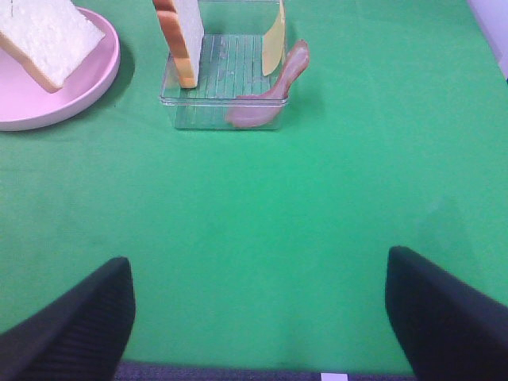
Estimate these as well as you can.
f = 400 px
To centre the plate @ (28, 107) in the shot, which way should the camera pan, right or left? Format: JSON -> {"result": "left"}
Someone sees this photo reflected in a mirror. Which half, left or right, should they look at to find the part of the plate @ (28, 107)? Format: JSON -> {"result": "right"}
